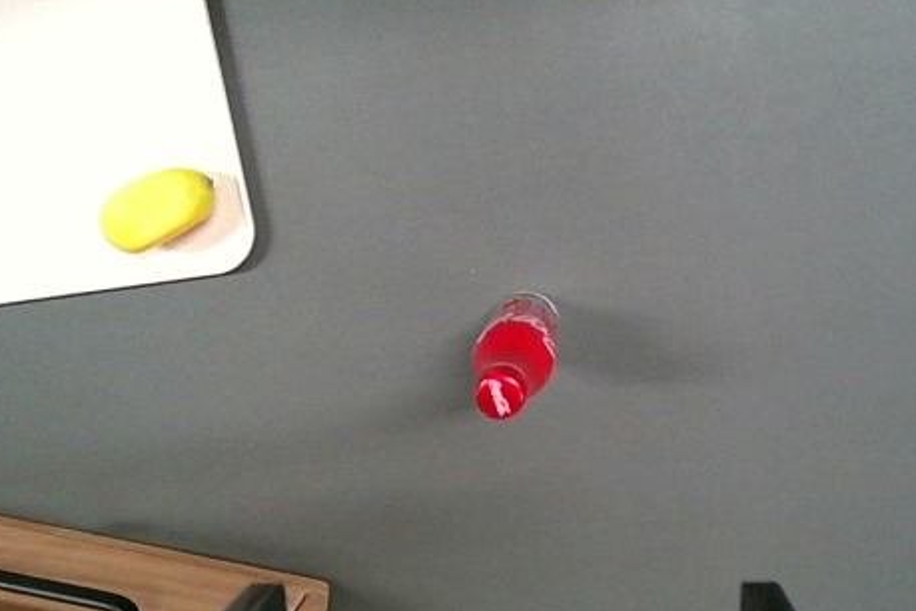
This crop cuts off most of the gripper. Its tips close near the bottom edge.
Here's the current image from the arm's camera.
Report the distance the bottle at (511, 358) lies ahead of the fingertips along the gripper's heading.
I'd say 11.5 inches.
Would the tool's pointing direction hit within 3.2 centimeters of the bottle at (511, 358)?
yes
